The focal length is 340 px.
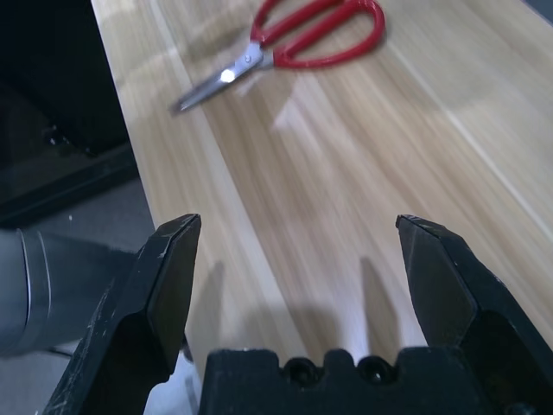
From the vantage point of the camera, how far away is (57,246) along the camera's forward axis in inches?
10.79

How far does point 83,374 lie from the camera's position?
2.51 inches

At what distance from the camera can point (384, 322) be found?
0.161 metres

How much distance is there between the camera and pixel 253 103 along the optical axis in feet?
0.752

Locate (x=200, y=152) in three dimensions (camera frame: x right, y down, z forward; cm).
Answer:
(-4.6, -3.4, 21.6)

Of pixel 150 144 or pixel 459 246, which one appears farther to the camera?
pixel 150 144

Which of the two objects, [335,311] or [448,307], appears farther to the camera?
[335,311]

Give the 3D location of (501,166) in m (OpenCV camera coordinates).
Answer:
(0.125, -0.022, 0.187)

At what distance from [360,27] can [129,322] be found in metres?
0.251

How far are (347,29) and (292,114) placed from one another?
0.281 feet

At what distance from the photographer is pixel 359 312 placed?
16.4cm

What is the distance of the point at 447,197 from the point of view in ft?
0.601

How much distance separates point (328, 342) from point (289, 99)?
15.1 centimetres

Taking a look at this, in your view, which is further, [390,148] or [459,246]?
[390,148]

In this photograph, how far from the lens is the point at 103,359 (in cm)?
6.7

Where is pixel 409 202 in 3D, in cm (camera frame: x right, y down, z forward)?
(7.3, -0.2, 18.5)

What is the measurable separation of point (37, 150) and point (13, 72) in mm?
386

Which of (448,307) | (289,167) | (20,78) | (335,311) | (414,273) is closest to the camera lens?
(448,307)

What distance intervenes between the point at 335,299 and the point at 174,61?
20.5 cm

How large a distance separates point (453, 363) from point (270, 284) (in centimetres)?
12.2

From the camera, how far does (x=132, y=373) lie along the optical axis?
3.04 inches

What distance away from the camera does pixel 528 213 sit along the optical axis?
17.3 centimetres

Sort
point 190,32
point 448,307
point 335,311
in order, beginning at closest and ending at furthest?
point 448,307 → point 335,311 → point 190,32
